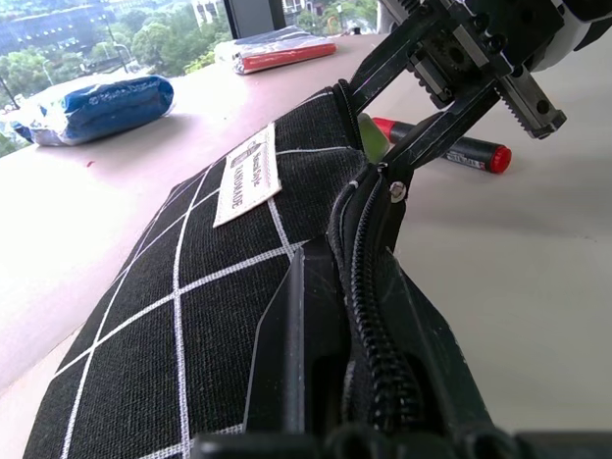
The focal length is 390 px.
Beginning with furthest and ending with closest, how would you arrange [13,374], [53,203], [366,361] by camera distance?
[53,203] → [13,374] → [366,361]

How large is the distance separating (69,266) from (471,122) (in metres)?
0.247

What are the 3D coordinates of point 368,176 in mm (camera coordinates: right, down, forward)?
(18, -15, 111)

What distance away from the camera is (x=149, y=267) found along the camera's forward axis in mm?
134

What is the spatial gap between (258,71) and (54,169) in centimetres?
32.9

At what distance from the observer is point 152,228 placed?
0.172m

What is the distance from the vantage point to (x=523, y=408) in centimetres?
12.6

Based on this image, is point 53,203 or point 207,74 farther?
point 207,74

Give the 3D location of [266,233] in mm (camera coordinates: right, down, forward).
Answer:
(-12, 1, 114)

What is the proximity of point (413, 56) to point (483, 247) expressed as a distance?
0.317 ft

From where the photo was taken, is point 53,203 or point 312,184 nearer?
point 312,184

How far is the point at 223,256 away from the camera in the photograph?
4.58 inches

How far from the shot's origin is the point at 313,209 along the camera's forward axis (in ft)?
0.370

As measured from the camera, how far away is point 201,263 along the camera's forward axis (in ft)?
0.388

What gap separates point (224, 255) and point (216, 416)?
0.149 ft

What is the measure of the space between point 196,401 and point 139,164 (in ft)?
1.080

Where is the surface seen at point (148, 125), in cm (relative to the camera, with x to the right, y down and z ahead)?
(-19.5, -12.9, 47.8)

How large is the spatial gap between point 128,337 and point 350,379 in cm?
7.9

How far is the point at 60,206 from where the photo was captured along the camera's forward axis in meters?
0.325

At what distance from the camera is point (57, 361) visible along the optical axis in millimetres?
180

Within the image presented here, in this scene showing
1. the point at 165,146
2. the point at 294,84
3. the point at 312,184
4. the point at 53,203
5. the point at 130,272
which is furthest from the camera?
the point at 294,84

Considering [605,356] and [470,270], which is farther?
[470,270]

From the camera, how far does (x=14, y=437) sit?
0.496ft
